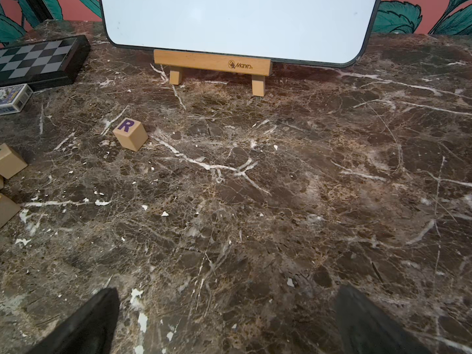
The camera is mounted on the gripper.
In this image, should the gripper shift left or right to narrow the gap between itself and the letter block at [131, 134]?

left

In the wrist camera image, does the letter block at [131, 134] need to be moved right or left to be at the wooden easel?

right

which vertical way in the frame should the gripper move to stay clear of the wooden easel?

down

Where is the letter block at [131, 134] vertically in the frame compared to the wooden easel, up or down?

down

